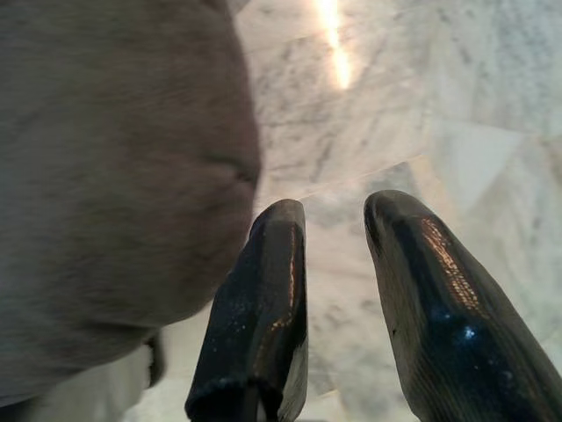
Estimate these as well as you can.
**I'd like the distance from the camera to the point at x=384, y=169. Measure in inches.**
Around 29.0 in.

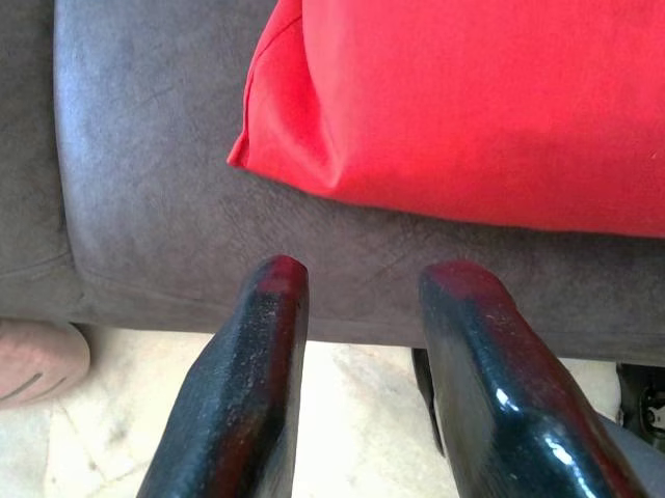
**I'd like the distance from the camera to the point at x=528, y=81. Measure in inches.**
Around 5.1 in.

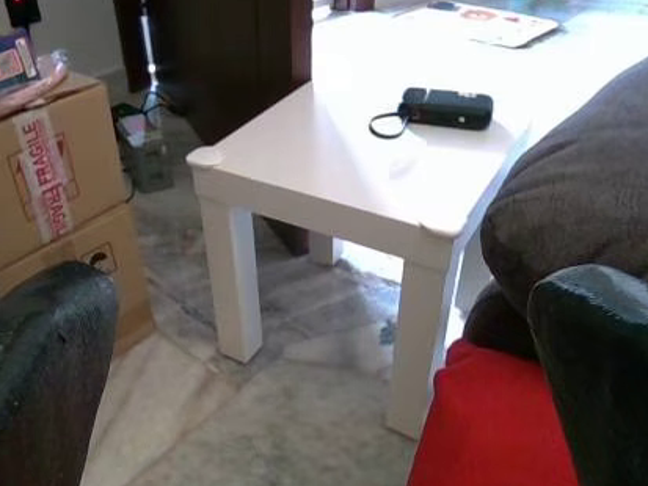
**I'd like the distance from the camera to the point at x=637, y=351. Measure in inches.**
Around 3.0 in.

